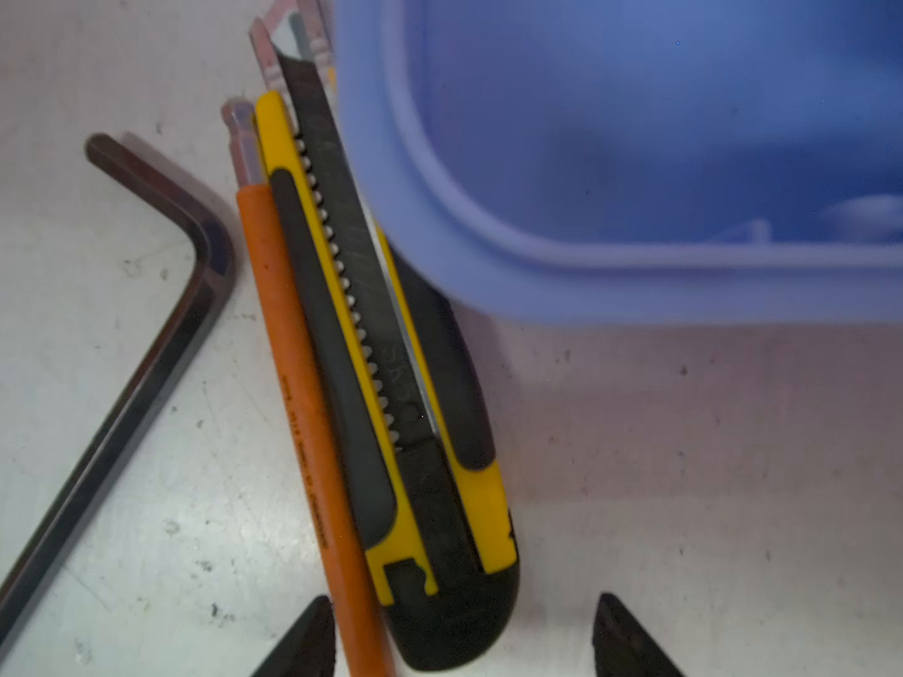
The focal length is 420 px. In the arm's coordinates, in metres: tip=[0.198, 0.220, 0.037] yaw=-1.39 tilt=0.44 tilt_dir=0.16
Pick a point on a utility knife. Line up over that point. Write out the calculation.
Utility knife: at (375, 366)
Where the gripper would land: (452, 597)
Gap right in the picture ~ -0.020 m
Gap up in the picture ~ 0.052 m
Picture right, in the arm's axes = (cos(yaw), sin(yaw)) = (cos(-1.39), sin(-1.39)) = (0.180, -0.984)
Picture up, in the arm's axes = (-sin(yaw), cos(yaw)) = (0.984, 0.180)
Move = gap right * picture right + gap up * picture up = -0.020 * (0.180, -0.984) + 0.052 * (0.984, 0.180) = (0.048, 0.029) m
Target = tip + move = (0.198, 0.220) + (0.048, 0.029) = (0.246, 0.249) m
Length of the move = sqrt(0.048**2 + 0.029**2) = 0.056 m
Lined up before the move (within 0.02 m)? 0.056 >= 0.02, so no
